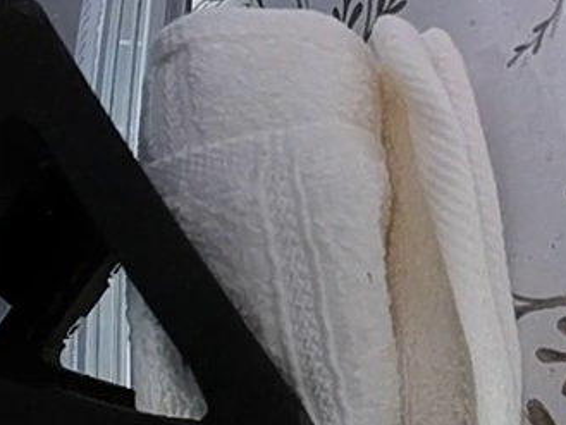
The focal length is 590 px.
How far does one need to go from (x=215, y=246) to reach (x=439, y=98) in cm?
4.8

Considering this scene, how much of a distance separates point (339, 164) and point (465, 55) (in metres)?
0.044

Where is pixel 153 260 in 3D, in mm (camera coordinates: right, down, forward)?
(-17, 6, 77)

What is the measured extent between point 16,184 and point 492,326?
0.077 meters

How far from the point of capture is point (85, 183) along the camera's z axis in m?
0.076

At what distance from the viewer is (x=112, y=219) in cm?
7.6

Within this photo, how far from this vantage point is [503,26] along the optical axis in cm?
10.5

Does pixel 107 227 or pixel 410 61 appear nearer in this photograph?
pixel 107 227

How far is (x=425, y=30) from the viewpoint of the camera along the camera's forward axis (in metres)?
0.121

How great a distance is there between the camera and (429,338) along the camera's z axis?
0.308ft

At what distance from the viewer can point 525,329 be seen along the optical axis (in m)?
0.092

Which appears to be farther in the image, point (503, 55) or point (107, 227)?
point (503, 55)

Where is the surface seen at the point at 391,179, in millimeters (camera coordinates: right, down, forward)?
(19, -6, 101)

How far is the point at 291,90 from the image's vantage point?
0.091 metres

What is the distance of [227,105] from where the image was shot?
9.0 cm

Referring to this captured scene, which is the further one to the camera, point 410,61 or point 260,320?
point 410,61

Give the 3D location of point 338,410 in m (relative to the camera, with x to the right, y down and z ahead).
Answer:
(0.008, 0.028, 0.081)

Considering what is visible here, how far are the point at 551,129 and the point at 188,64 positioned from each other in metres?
0.062

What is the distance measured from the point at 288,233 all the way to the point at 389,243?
0.022 metres

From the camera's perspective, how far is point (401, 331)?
0.096 meters

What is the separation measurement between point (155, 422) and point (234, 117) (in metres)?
0.046
